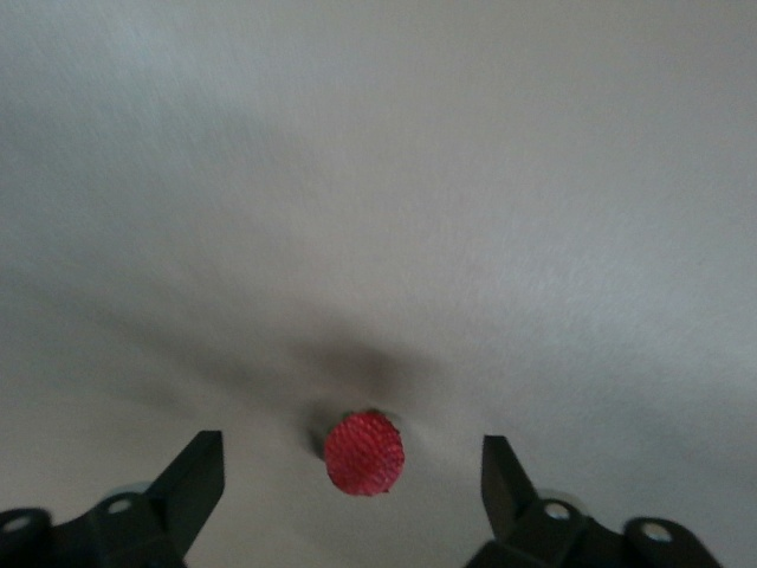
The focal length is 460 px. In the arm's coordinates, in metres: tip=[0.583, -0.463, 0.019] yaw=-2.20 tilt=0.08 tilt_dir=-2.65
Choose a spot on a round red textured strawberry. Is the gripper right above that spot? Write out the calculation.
Round red textured strawberry: at (364, 453)
Going straight down, the gripper lands at: (353, 462)
Error right in the picture ≈ 0.005 m
Error up in the picture ≈ 0.004 m
Picture right, in the arm's axes = (cos(yaw), sin(yaw)) = (cos(-2.20), sin(-2.20)) = (-0.589, -0.808)
Picture up, in the arm's axes = (-sin(yaw), cos(yaw)) = (0.808, -0.589)
Move = error right · picture right + error up · picture up = 0.005 · (-0.589, -0.808) + 0.004 · (0.808, -0.589) = (0.000, -0.006) m
Target = tip + move = (0.583, -0.463) + (0.000, -0.006) = (0.583, -0.469) m
Distance to move = √(0.000² + (-0.006)²) = 0.006 m
Lined up (within 0.02 m)? 0.006 < 0.02, so yes
